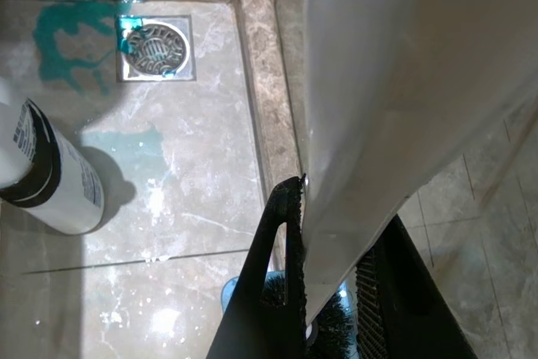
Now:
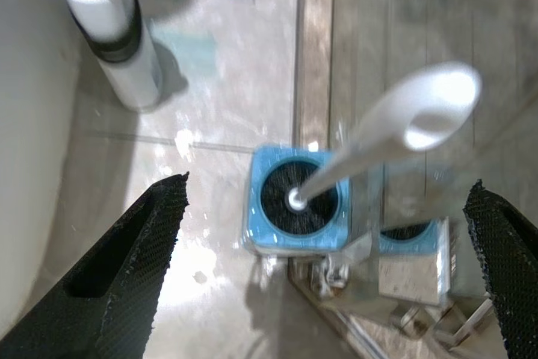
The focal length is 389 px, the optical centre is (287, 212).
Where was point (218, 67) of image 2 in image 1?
[167, 161]
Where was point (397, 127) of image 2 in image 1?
moved
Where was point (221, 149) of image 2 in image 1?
[186, 256]
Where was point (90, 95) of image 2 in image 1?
[19, 228]
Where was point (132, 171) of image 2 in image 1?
[84, 308]
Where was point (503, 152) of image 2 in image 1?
[505, 190]
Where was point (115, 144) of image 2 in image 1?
[58, 279]
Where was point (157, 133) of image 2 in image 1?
[107, 254]
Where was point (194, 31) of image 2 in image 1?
[132, 125]
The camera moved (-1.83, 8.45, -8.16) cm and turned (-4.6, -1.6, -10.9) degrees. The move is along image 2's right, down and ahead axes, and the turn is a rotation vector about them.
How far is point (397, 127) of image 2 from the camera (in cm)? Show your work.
Same point in image 1: it moved, so can't triangulate
Depth by eye ≈ 13.6 cm
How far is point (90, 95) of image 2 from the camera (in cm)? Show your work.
Same point in image 1: (19, 228)
Lens distortion: small
Without the rotation = (19, 228) rotated by (4.6, 1.6, 10.9) degrees = (38, 148)
Disparity in y = 148 − 95 = 53 px
Pixels from centre = 148 − 212 = -64 px
Depth = (focal length × move down − pixels from centre × move ahead) ÷ disparity = (389 × 8.45 − (-64) × (-8.16)) ÷ 53 = (3287.05 − 522.24) ÷ 53 = 2764.81 ÷ 53 = 52.2 cm
